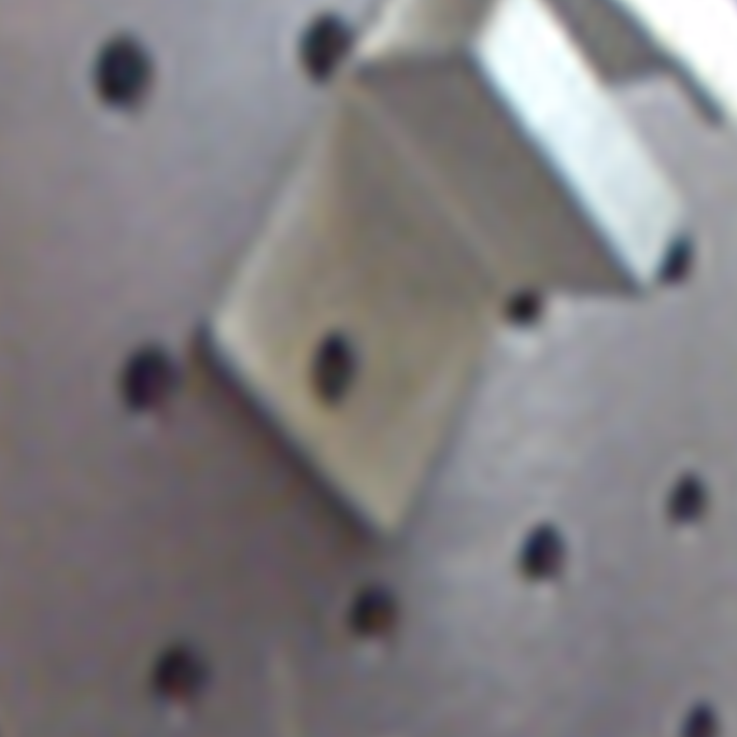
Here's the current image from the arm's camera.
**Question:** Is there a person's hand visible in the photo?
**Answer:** No, there is no hand visible in the photo.

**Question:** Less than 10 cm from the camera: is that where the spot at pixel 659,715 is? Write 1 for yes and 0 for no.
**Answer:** 0

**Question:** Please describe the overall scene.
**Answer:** The photo is a blurry close view of a grey surface perforated with dark round holes. An angular metal piece with a flat beige-grey face and a bright, pale edge extends in from the top of the view.

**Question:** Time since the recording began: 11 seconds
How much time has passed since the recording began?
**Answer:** 11 seconds have passed since the recording began.

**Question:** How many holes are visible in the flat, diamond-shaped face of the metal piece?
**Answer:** There is one hole in that face.

